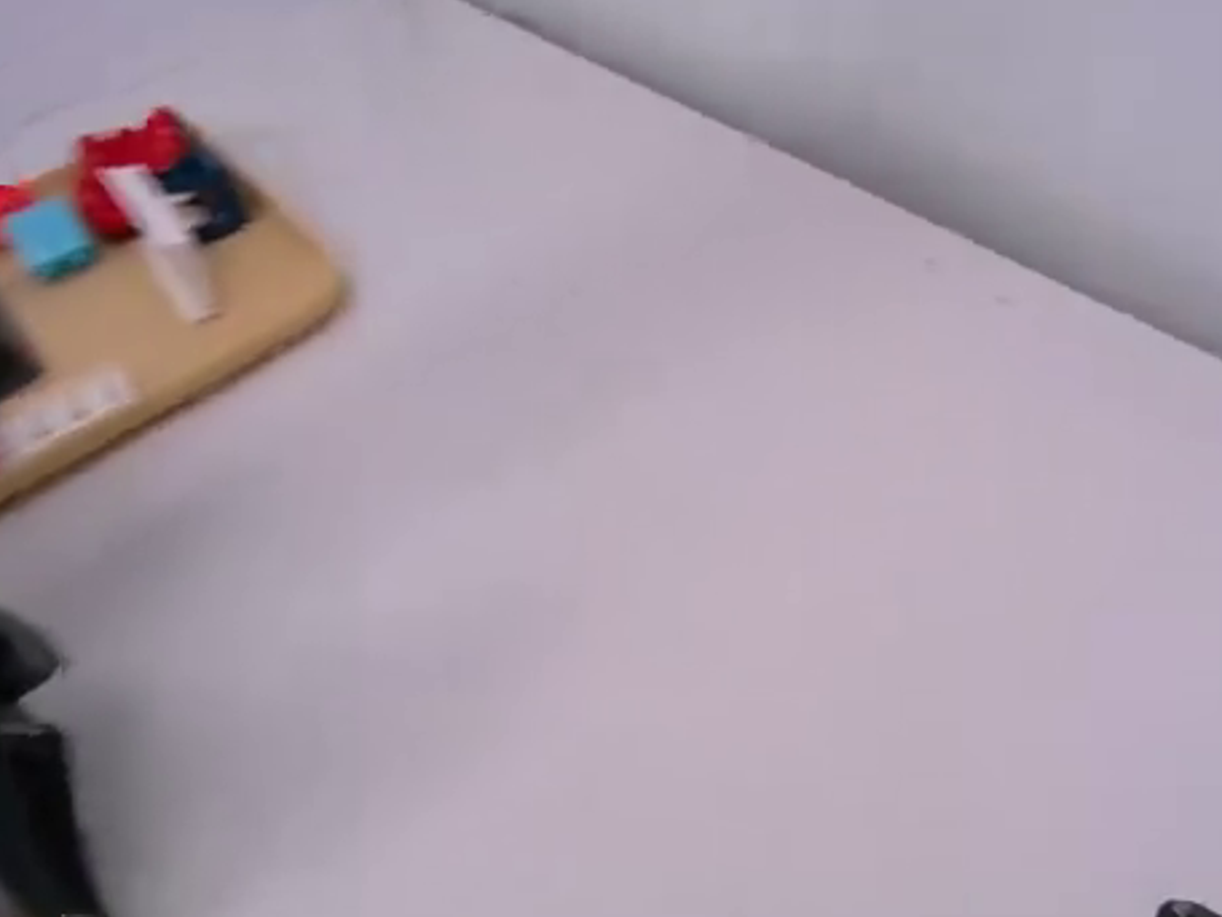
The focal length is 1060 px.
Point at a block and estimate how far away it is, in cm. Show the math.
Position in the image: (49, 242)
Endpoints: (32, 205), (66, 273)
Span in the image = √((66 - 32)² + (273 - 205)²) = 76 px
Physical span ≈ 3.9 cm
Distance from the camera = focal length · physical span / span in the image = 1060 · 3.9 / 76 = 54.4 cm
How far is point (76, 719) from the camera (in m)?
0.350
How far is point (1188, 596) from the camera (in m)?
0.295
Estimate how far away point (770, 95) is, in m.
0.507
